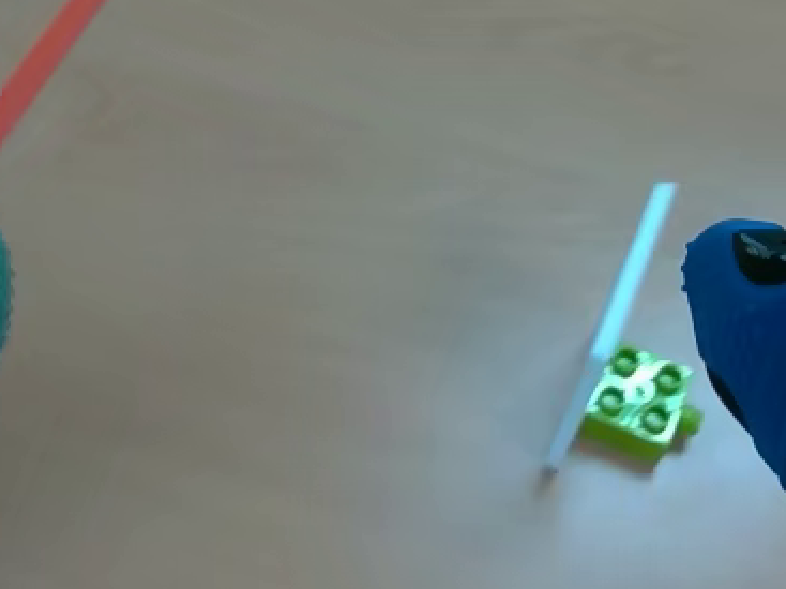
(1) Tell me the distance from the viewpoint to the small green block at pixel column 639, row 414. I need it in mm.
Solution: Looks like 303 mm.
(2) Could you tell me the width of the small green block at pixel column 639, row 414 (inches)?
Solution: About 1.6 in across.
